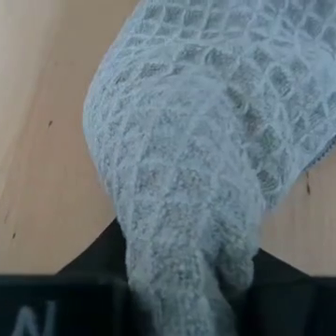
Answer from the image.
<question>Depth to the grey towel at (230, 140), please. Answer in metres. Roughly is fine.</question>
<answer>Depth: 0.08 metres.</answer>
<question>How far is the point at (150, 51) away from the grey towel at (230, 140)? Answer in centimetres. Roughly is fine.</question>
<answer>approx 4 centimetres</answer>
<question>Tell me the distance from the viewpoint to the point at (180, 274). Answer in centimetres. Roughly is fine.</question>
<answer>The point at (180, 274) sits about 6 centimetres away.</answer>
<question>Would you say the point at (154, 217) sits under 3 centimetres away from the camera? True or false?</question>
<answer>False</answer>
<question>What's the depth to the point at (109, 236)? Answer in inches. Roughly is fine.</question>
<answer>Roughly 3 inches.</answer>
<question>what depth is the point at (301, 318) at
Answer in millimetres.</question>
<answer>About 41 millimetres from the camera.</answer>
